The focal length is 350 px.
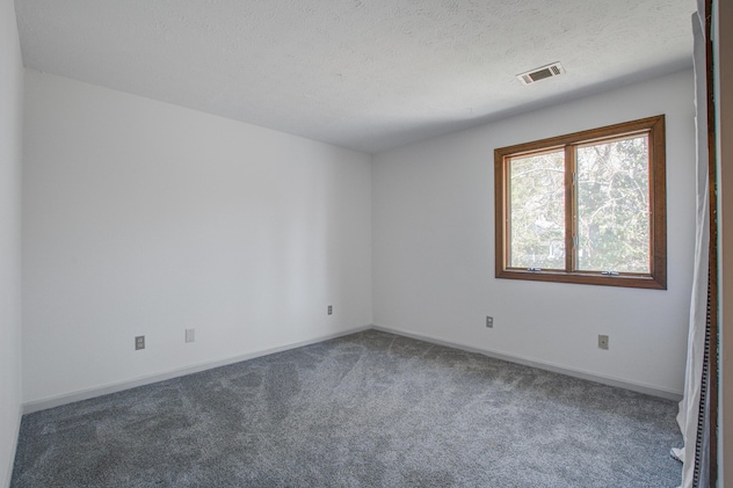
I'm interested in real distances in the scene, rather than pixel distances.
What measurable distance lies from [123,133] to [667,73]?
171 inches

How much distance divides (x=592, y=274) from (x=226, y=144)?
3672 millimetres

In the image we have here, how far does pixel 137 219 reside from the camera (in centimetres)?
299

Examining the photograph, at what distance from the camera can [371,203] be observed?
5045 mm

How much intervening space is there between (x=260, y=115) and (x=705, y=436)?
3.77m

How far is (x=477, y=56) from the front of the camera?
7.90 ft

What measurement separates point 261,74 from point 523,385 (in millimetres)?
3278

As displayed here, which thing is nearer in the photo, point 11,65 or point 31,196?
point 11,65

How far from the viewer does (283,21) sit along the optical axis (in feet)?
6.64

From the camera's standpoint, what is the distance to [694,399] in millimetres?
1562

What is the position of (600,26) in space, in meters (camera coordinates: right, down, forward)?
(1.38, -1.29, 2.08)

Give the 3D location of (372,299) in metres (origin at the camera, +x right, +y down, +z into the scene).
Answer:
(0.09, 0.80, 5.03)

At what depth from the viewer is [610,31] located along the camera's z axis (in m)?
2.13

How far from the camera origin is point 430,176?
4296 millimetres

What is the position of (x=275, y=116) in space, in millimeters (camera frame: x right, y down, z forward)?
(-919, -1285, 3532)

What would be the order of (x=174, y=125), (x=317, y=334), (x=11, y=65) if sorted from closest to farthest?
1. (x=11, y=65)
2. (x=174, y=125)
3. (x=317, y=334)

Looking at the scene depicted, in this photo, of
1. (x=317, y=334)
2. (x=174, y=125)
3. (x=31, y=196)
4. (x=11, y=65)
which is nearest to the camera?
(x=11, y=65)

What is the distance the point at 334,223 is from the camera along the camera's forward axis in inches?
181

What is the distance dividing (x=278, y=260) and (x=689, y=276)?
3665 millimetres

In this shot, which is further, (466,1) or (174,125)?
(174,125)

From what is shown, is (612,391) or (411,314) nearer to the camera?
(612,391)

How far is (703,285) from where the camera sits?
1.54 meters

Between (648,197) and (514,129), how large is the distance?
1.33m
